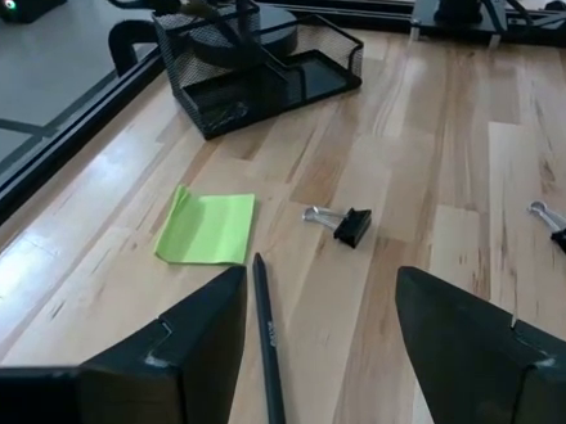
Need to know how much deeper the surface at [27, 66] is than the surface at [335, 211]. I need it in inches. Roughly is fine. Estimated 88 inches.
Looking at this photo, what's the depth of the surface at [54, 129] in inches? Roughly is fine. Roughly 83 inches from the viewpoint.
Estimate the camera's range to the surface at [230, 175]. I need it in inches. Roughly is fine. 16 inches from the camera.
Can you measure the surface at [562, 16] to the surface at [268, 373] in inches? Roughly is fine. Around 23 inches.
Tell me the distance from the viewpoint to the surface at [562, 16]. I need it in inches. Roughly is fine. Roughly 21 inches from the viewpoint.
Say how far the surface at [169, 279] is from the surface at [54, 129]. I need it in inches. Roughly is fine. My estimate is 83 inches.
How far does the surface at [268, 373] lie from the point of view of this shot in inches? Roughly is fine. It's 10 inches away.
